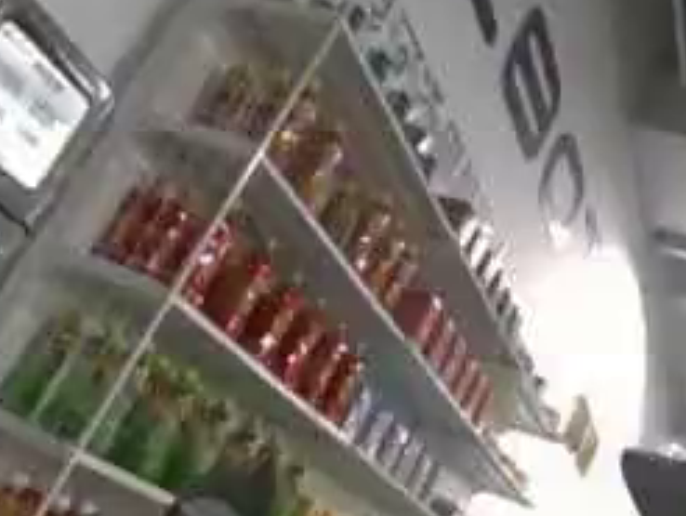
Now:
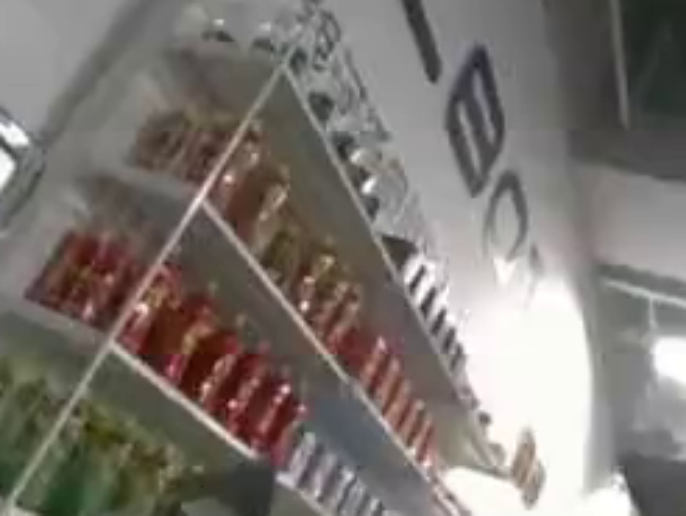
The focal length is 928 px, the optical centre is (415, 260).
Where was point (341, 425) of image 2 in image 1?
[398, 383]
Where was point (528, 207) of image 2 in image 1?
[584, 171]
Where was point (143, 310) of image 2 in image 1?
[205, 264]
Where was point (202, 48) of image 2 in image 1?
[261, 6]
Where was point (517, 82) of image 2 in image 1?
[573, 43]
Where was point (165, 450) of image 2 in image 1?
[225, 403]
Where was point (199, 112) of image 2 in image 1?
[258, 70]
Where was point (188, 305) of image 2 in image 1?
[247, 261]
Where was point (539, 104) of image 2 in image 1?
[597, 66]
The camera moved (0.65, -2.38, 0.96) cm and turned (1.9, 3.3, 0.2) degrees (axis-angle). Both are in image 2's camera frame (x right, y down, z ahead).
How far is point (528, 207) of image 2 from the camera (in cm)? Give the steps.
Match in image 1: (584, 171)
Lens distortion: small
Without the rotation = (584, 171) rotated by (-1.9, -3.3, -0.2) degrees = (529, 202)
Shift in y = 202 - 207 = -5 px, too small to triangulate
Depth ≈ 465.1 cm
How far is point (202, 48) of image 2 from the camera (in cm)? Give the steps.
Match in image 1: (261, 6)
Lens distortion: small
Without the rotation = (261, 6) rotated by (-1.9, -3.3, -0.2) degrees = (206, 37)
Shift in y = 37 - 48 = -11 px
Pixels from centre = 37 - 260 = -223 px
Depth = (focal length * move down - pixels from centre * move ahead) / shift = (928 * (-2.38) - (-223) * 0.96) / (-11) = (-2208.64 - (-214.08)) / (-11) = -1994.56 / (-11) = 181.3 cm
